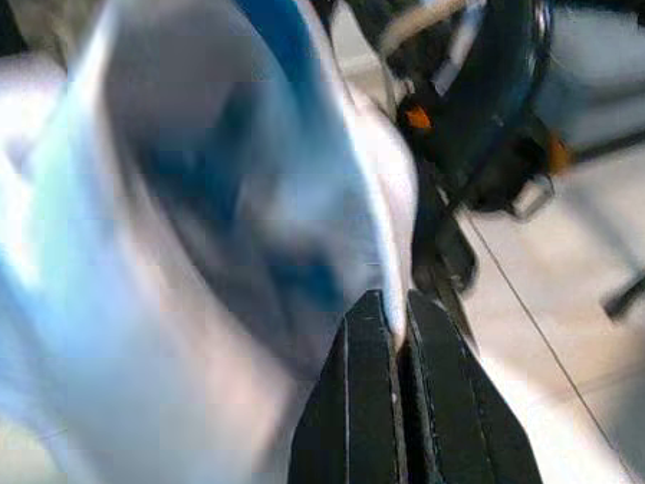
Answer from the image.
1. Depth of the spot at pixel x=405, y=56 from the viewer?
Roughly 19.7 inches
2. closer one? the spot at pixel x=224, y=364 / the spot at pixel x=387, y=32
The spot at pixel x=224, y=364
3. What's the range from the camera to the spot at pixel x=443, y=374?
Roughly 3.1 inches
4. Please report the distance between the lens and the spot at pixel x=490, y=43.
Roughly 19.0 inches
